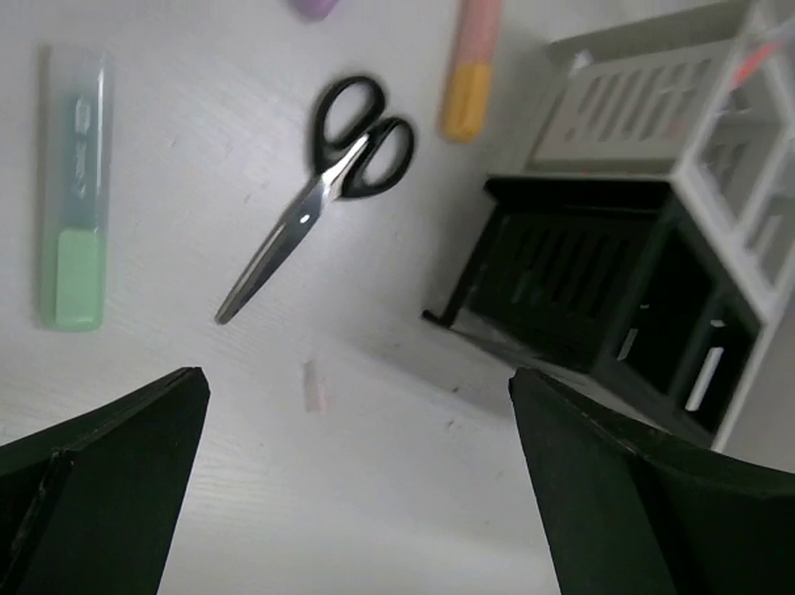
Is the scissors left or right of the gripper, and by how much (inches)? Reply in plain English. About 0.5 inches left, I think.
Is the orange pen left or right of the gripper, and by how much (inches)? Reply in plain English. About 2.4 inches right, I think.
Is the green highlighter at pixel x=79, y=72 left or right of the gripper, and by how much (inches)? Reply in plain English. About 4.5 inches left, I think.
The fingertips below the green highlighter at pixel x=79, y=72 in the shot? Yes.
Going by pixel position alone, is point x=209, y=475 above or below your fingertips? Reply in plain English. In the image, point x=209, y=475 is below the fingertips.
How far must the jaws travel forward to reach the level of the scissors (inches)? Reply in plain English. Something like 6.5 inches.
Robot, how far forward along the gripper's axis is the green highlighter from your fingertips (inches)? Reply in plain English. Approximately 4.9 inches.
